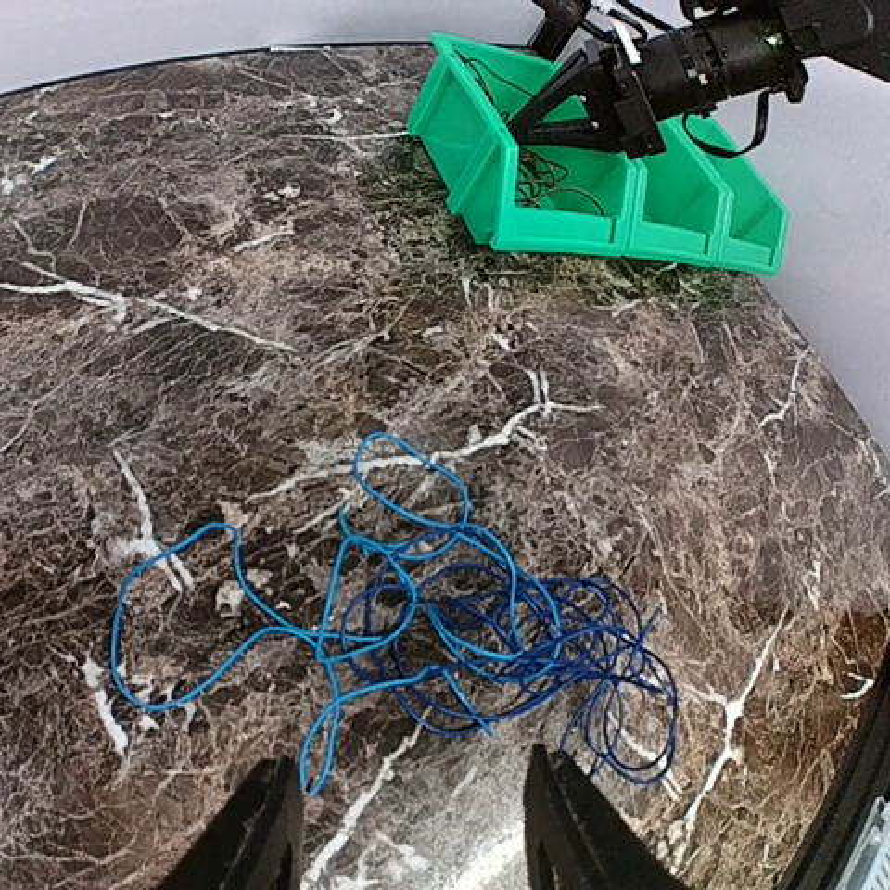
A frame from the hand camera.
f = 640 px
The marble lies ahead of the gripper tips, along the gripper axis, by 24.1 centimeters.
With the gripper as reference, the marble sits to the left.
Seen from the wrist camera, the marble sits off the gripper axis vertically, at 3.4 centimeters up.
